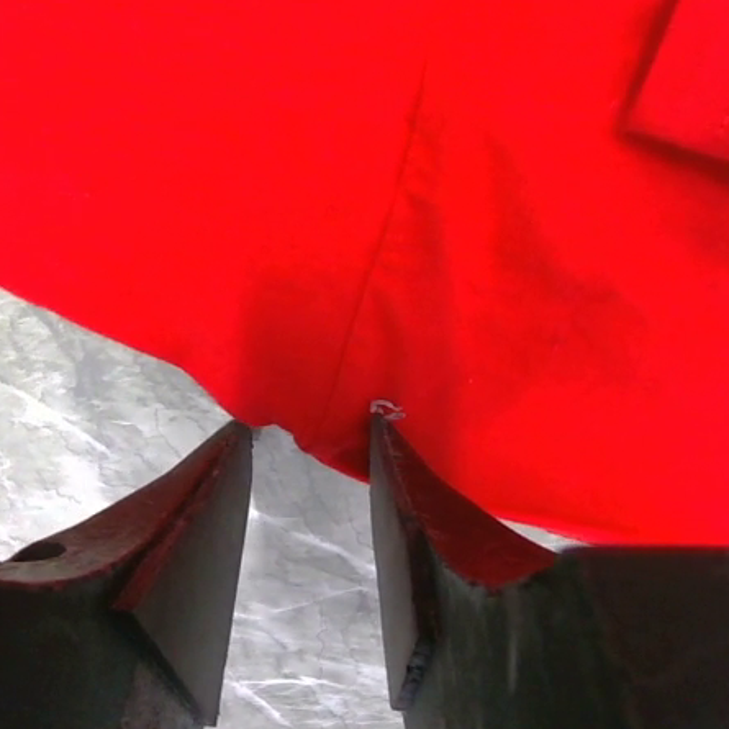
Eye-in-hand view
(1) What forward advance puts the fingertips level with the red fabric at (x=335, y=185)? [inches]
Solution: About 0.7 in.
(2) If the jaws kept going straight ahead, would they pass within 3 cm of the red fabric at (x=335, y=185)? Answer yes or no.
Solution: No.
